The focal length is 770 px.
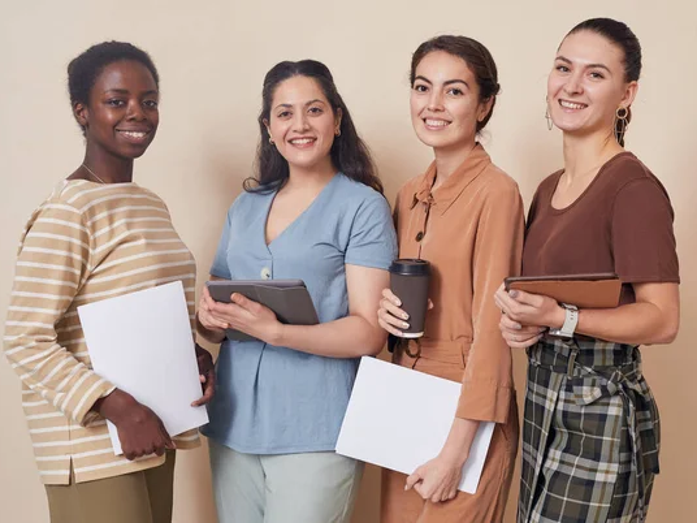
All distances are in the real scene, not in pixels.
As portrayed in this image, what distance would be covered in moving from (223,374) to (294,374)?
0.20m

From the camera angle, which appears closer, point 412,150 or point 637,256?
point 637,256

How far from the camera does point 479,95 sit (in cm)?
166

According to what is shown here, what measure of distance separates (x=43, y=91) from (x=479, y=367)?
1.72m

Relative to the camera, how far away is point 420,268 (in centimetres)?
151

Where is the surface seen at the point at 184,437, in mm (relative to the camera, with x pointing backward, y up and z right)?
(-1715, -391, -365)

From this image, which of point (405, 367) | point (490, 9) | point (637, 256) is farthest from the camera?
point (490, 9)

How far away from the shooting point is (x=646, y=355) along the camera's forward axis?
2.45 m

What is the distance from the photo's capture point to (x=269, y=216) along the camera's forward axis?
1778 mm

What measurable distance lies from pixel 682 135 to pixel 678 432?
927 mm

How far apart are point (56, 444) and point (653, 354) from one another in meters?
1.80

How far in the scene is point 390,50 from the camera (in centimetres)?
250

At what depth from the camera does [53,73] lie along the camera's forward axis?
8.08 feet

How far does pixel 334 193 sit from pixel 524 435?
66 centimetres

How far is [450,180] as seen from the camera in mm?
1655

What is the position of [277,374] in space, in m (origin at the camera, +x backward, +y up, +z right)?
(-1.67, -0.24, -0.15)

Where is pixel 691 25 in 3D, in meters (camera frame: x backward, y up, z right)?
(-2.29, 0.71, 1.03)

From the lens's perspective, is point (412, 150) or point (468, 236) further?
point (412, 150)

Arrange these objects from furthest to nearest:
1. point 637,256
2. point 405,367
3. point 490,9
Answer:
point 490,9
point 405,367
point 637,256

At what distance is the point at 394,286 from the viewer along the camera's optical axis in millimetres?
1549

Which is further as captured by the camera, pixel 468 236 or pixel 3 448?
pixel 3 448

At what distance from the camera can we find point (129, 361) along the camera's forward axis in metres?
1.54

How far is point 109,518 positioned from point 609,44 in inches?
53.3
